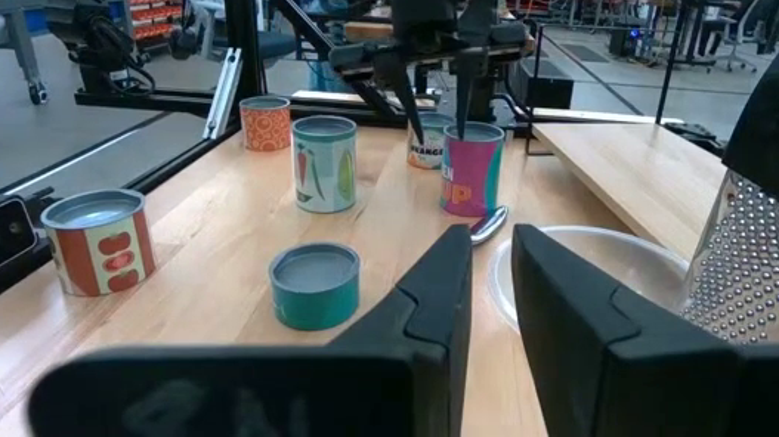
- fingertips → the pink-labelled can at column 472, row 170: 373 millimetres
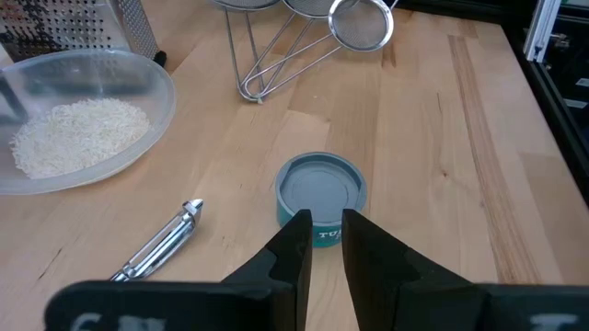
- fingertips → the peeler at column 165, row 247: 138 millimetres
